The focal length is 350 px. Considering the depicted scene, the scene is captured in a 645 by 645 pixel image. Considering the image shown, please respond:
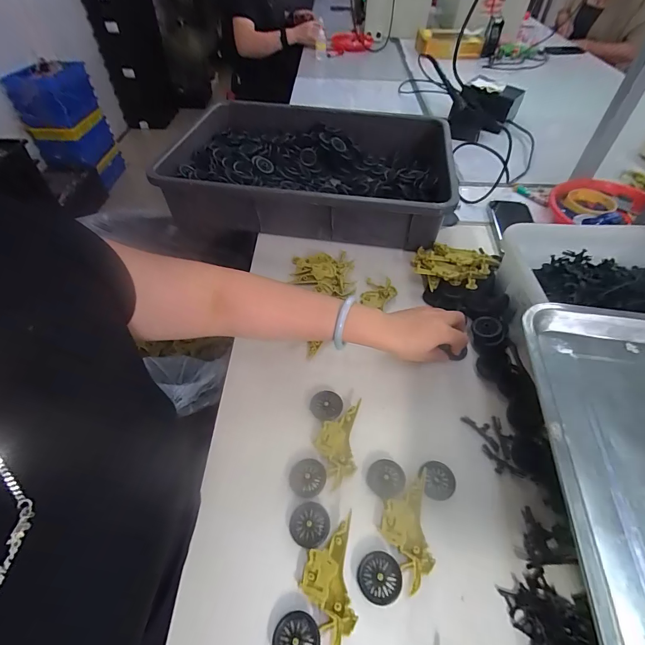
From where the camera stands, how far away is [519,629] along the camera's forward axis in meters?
0.29

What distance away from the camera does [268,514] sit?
342 mm

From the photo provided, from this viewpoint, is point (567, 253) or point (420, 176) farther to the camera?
point (420, 176)

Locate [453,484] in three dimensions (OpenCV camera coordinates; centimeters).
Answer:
(13.7, 16.9, 36.4)

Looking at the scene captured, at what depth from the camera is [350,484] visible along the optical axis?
14.01 inches

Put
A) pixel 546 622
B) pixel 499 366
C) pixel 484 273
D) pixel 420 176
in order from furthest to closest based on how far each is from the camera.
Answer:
pixel 420 176
pixel 484 273
pixel 499 366
pixel 546 622

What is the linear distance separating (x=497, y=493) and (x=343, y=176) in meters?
0.62

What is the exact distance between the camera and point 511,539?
334 mm

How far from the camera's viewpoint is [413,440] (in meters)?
0.39

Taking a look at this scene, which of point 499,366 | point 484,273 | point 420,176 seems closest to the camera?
point 499,366

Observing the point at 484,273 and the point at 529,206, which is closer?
the point at 484,273

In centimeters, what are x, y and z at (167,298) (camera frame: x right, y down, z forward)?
(-14.2, -2.2, 31.8)

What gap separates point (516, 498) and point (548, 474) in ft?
0.15

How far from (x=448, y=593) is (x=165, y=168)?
2.394ft

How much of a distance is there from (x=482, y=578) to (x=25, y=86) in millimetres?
2324

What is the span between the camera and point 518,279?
46.0 cm

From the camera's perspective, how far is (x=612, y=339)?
365 millimetres

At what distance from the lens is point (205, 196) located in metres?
0.57

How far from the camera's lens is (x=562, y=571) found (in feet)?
1.04

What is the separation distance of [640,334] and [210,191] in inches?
23.19

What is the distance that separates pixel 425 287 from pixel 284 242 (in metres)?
0.26

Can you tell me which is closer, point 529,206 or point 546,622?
point 546,622

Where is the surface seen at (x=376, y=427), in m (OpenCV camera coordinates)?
(0.063, 0.121, 0.401)
